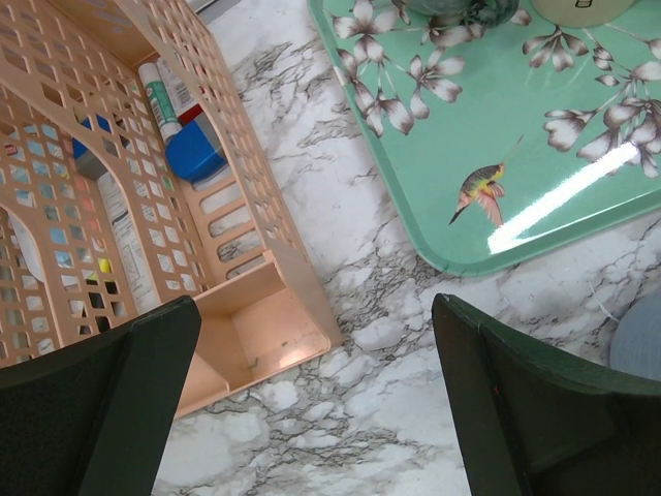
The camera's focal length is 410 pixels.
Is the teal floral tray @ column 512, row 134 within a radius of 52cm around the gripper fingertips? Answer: Yes.
